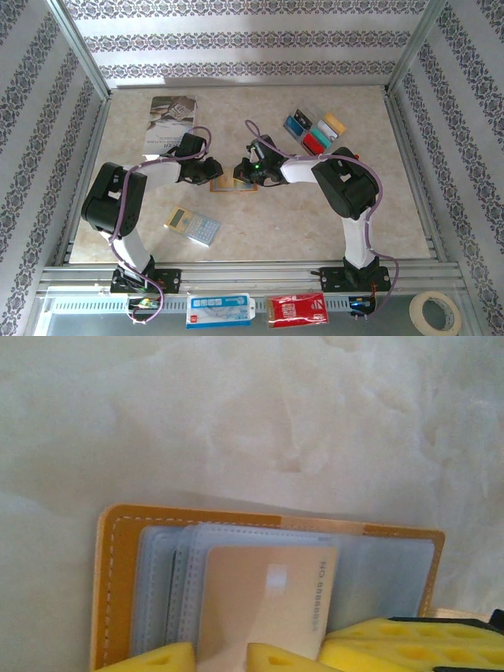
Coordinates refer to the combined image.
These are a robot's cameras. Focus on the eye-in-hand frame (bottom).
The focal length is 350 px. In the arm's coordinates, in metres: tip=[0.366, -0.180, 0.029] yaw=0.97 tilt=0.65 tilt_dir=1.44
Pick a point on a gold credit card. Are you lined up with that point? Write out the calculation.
Gold credit card: pixel (269, 591)
Going straight down, the gripper lands at: (211, 654)
Error right in the picture ≈ 0.020 m
Error up in the picture ≈ 0.015 m
Picture right, in the arm's axes = (cos(yaw), sin(yaw)) = (cos(0.97), sin(0.97)) = (0.565, 0.825)
Picture up, in the arm's axes = (-sin(yaw), cos(yaw)) = (-0.825, 0.565)
Move = error right * picture right + error up * picture up = 0.020 * (0.565, 0.825) + 0.015 * (-0.825, 0.565) = (-0.001, 0.025) m
New position = tip + move = (0.366, -0.180) + (-0.001, 0.025) = (0.365, -0.155) m
Distance to move = sqrt((-0.001)^2 + 0.025^2) = 0.025 m
Lined up (within 0.02 m)? 0.025 >= 0.02, so no
